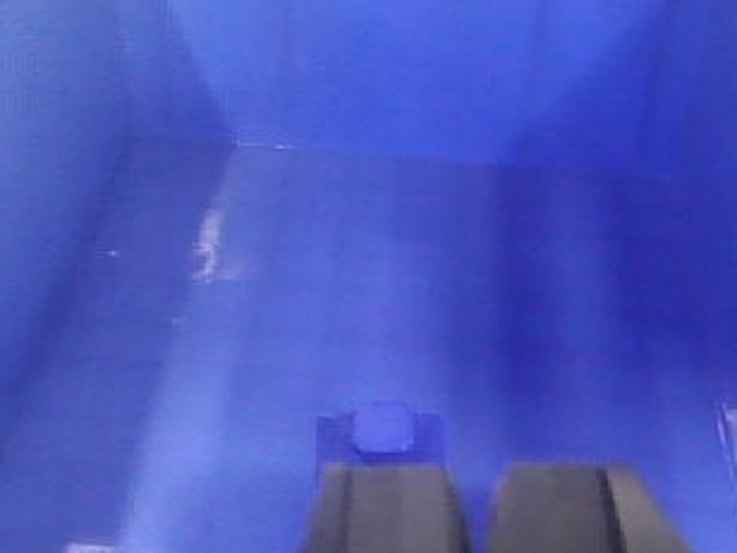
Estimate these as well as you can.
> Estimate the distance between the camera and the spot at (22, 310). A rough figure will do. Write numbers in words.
Fifty-two centimetres
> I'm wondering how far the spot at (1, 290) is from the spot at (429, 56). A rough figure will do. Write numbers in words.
Twenty-six centimetres
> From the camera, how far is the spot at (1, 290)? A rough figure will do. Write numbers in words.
Fifty centimetres
